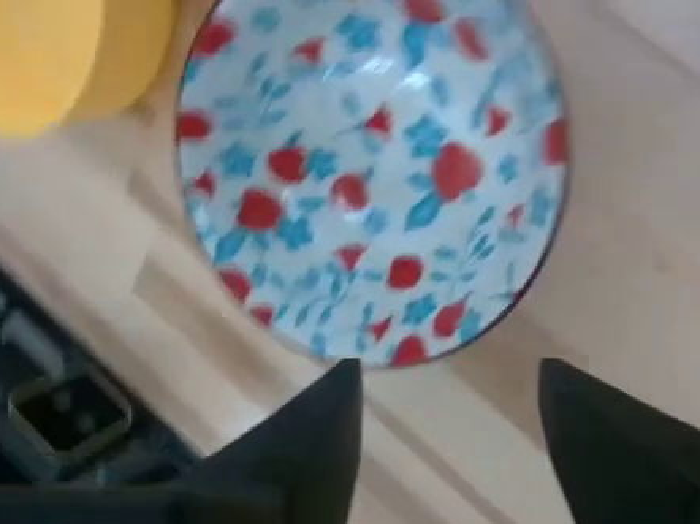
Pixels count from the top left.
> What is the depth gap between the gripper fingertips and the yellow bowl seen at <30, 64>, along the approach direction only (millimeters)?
151 mm
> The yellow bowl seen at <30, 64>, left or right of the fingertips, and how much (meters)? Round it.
left: 0.18 m
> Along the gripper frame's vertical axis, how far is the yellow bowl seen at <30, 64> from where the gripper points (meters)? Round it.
up: 0.07 m
